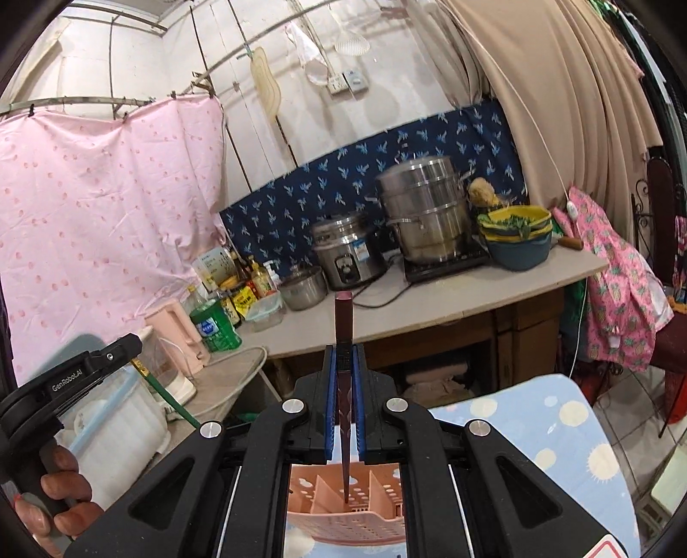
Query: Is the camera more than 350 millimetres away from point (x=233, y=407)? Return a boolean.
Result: True
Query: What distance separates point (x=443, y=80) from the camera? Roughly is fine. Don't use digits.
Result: Eight hundred eighty-two millimetres
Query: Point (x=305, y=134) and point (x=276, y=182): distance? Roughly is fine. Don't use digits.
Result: Two hundred eighty-one millimetres
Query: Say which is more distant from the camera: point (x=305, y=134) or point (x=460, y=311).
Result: Point (x=305, y=134)
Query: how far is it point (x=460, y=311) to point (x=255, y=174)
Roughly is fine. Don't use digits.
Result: One thousand one hundred seventy millimetres
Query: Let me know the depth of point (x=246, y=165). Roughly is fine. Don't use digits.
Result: One thousand two hundred twenty-one millimetres
